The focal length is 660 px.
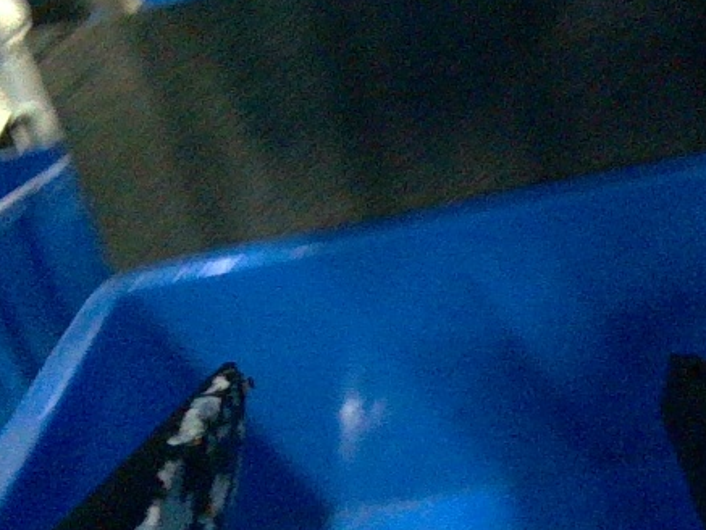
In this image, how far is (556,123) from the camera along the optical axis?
274mm

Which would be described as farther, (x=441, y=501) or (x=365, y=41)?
(x=441, y=501)

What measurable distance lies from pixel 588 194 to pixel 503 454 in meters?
0.156

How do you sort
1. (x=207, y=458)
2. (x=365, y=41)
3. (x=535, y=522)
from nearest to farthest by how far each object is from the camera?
(x=207, y=458), (x=365, y=41), (x=535, y=522)

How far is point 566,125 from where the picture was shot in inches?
10.81

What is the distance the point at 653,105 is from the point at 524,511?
0.209 metres

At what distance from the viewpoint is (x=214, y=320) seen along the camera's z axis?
29.8 cm

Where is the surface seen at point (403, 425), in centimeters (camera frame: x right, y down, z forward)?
(2.6, 8.3, 34.2)

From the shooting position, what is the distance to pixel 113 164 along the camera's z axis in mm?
291

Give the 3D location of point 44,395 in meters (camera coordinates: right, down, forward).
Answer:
(-0.104, 0.044, 0.231)

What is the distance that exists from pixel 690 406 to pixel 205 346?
0.238 meters

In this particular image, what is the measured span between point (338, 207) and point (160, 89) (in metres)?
0.089

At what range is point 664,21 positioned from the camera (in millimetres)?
253

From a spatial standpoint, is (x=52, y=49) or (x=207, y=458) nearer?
(x=207, y=458)

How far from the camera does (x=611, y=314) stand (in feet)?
0.983

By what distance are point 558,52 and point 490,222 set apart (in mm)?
75

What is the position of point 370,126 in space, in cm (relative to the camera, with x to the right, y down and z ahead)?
(0.8, -5.9, 27.8)

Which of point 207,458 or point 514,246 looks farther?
point 514,246

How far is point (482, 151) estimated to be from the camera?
28.2 cm

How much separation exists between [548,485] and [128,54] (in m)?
0.288

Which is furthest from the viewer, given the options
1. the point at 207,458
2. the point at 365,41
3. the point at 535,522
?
the point at 535,522

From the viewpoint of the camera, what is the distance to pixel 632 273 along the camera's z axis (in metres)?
0.288

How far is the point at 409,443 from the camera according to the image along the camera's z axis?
1.141 feet
